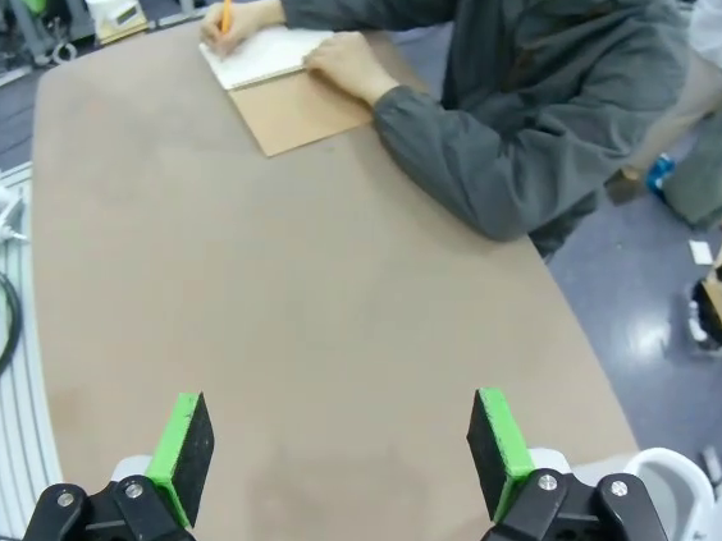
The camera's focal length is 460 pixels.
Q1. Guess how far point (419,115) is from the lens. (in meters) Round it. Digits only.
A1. 0.53

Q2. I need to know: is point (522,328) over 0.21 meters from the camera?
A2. yes

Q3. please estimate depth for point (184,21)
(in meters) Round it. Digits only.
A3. 2.01

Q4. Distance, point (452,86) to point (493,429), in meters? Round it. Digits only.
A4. 0.72

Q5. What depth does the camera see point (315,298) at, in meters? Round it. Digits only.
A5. 0.49

